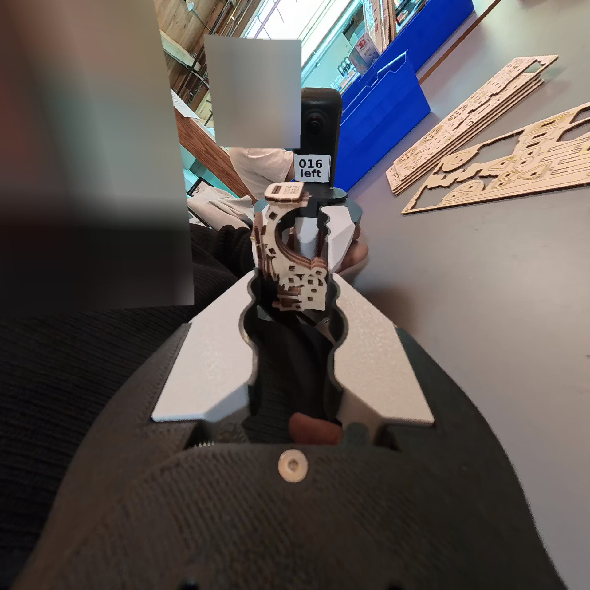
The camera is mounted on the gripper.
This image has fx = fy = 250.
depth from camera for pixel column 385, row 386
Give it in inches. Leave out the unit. 2.8
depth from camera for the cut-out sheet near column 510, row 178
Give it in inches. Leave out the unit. 7.9
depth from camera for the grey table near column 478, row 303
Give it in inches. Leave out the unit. 6.3
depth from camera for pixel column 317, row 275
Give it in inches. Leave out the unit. 5.7
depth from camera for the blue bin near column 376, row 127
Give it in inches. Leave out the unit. 18.2
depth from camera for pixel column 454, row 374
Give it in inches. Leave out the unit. 5.7
